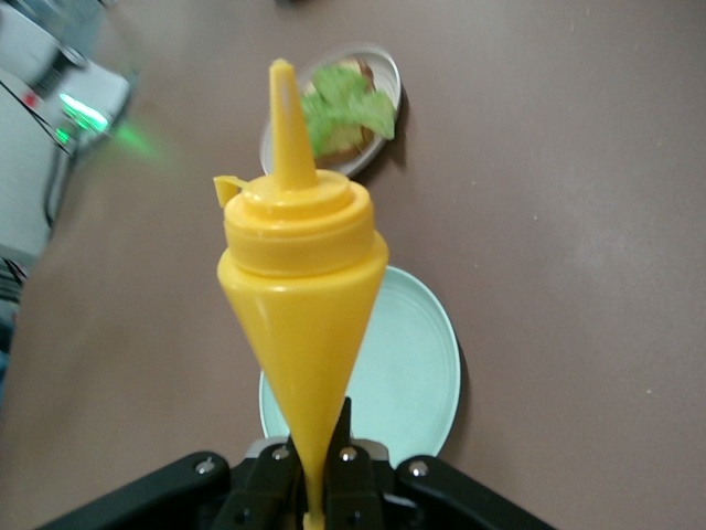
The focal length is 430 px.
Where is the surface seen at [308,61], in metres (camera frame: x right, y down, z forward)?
(-0.069, -0.297, 0.614)

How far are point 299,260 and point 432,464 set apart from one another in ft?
0.205

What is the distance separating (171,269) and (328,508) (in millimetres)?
583

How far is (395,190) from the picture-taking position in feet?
1.436

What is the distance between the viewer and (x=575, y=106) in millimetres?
362

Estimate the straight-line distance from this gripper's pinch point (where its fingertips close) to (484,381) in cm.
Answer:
19.3

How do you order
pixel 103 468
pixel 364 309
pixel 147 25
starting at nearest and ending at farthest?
pixel 364 309 → pixel 103 468 → pixel 147 25

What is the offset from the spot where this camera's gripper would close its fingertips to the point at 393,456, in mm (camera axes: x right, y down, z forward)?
(40, 88, 168)

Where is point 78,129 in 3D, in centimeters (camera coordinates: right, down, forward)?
(-61.9, -30.6, 94.5)

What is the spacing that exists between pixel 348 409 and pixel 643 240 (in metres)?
0.262

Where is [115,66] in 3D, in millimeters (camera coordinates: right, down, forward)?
(-621, -516, 1090)

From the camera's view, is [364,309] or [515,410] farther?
[515,410]

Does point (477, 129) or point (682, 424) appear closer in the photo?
point (682, 424)

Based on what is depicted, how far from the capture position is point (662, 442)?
0.253 meters

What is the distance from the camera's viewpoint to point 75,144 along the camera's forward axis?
96.5cm

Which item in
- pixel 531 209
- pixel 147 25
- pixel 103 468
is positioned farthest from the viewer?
pixel 147 25

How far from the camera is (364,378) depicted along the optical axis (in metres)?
0.373

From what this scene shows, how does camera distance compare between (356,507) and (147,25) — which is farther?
(147,25)

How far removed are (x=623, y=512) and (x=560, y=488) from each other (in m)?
0.034

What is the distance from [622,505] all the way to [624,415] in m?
0.051

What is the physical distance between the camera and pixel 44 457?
2.015 ft

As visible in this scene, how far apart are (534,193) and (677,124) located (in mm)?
108

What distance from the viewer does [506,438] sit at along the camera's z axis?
0.299 m

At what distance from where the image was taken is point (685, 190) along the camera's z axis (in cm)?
29.4

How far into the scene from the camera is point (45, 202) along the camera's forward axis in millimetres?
973

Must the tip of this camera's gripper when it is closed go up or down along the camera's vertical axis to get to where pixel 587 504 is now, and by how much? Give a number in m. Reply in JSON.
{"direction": "down", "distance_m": 0.087}

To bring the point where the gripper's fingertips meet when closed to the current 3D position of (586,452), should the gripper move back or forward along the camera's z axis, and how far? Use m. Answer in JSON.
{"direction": "forward", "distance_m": 0.107}
